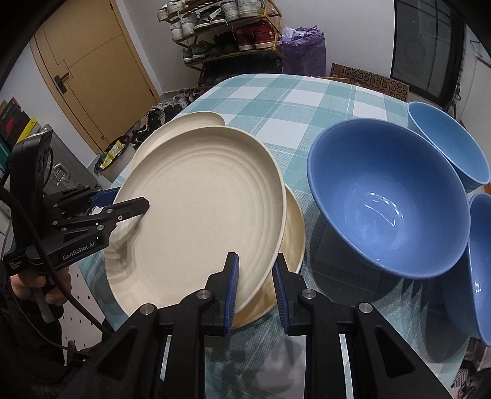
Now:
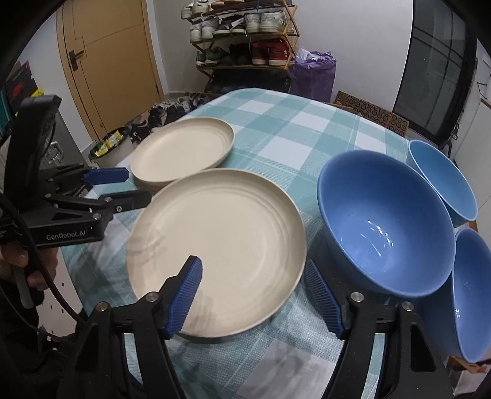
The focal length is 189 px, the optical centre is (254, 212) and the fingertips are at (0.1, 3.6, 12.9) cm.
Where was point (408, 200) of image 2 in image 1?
[413, 166]
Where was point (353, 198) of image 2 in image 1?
[352, 170]
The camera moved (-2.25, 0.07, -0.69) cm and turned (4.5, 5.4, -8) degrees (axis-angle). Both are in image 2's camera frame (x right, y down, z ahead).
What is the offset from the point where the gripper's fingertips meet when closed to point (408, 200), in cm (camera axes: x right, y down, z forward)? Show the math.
Same point in image 1: (413, 166)
Lens distortion: too large to triangulate
Estimated depth ≈ 17.9 cm
Right of the camera ≈ 19.5 cm
Down from the camera ≈ -1.5 cm
Offset = (right, down, depth) - fingertips = (19.5, -1.5, 17.9) - (0.1, 3.6, 12.9) = (19.4, -5.1, 5.0) cm
Between the fingers? no
